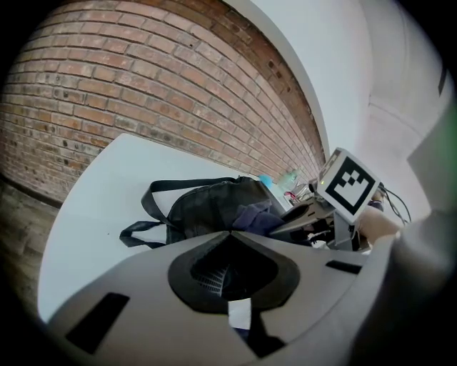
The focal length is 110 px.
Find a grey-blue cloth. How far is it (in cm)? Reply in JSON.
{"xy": [254, 219], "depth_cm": 19.8}
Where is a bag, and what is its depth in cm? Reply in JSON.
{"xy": [207, 210], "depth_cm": 24.1}
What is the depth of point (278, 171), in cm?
98.4
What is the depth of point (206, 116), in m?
0.45
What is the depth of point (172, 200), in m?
0.26
